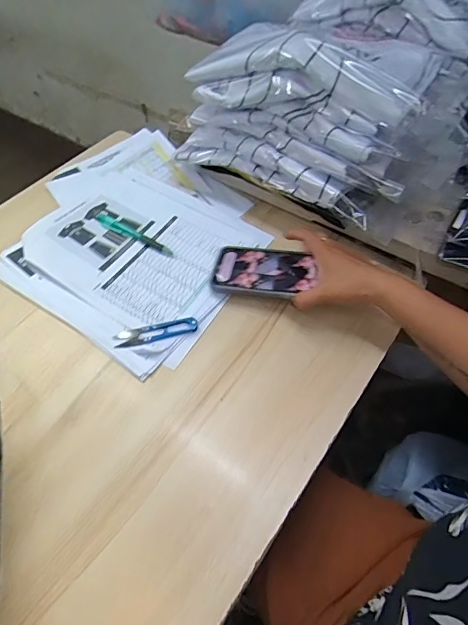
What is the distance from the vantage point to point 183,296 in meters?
0.58

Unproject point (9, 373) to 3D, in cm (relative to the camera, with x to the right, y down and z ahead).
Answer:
(-26.3, 7.2, 51.4)

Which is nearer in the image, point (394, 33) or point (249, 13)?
point (394, 33)

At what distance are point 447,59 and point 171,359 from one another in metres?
0.53

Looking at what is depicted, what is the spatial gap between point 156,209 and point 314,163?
0.821 feet

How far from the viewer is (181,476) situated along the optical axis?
0.46 metres

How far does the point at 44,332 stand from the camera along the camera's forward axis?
55.1cm

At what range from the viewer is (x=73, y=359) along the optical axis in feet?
1.74

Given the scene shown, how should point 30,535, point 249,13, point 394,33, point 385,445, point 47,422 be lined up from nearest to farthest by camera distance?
1. point 30,535
2. point 47,422
3. point 394,33
4. point 249,13
5. point 385,445

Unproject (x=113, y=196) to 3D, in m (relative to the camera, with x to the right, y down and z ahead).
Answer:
(-0.190, -0.183, 0.693)

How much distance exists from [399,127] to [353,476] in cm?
90.7

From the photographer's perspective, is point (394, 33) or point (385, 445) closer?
point (394, 33)

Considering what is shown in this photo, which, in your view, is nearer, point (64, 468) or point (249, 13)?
point (64, 468)

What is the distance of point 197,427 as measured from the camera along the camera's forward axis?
48.5 cm

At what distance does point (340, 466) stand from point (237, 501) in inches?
30.59

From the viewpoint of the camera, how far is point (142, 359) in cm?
52.5

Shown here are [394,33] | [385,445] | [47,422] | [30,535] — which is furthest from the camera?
[385,445]

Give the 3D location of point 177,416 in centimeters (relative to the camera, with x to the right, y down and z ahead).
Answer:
(-6.4, 11.7, 49.3)

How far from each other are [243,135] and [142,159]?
20.9 cm

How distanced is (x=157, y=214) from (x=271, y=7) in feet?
1.21

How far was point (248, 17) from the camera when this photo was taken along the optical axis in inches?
29.17

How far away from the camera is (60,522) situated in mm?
417

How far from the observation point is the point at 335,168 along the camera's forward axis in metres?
0.55
